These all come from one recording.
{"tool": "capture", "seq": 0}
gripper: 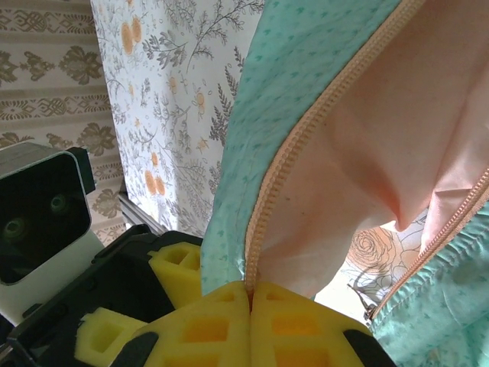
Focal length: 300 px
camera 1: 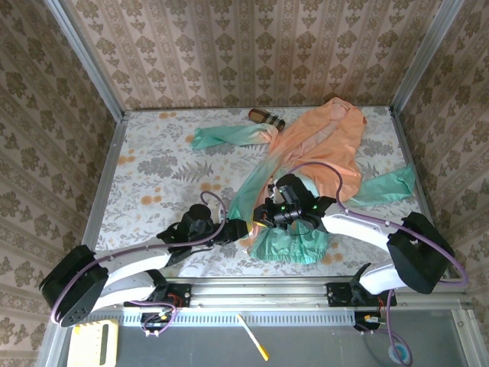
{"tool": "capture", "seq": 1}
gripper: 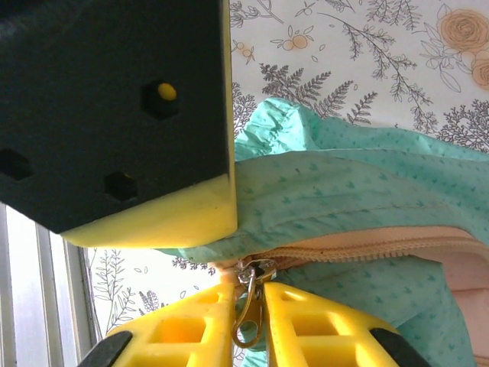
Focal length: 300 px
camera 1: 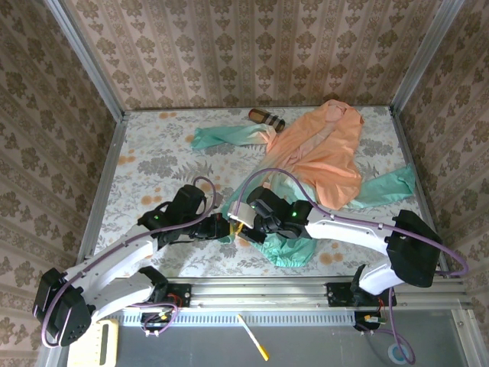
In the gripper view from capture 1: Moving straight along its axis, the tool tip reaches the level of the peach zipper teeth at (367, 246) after 0.9 centimeters.
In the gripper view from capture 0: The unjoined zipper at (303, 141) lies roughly 5.2 centimeters from the fingertips.
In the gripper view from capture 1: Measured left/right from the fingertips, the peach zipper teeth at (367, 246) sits 3.8 centimeters right.
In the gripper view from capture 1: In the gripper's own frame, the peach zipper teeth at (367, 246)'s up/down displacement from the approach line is 1.2 centimeters up.
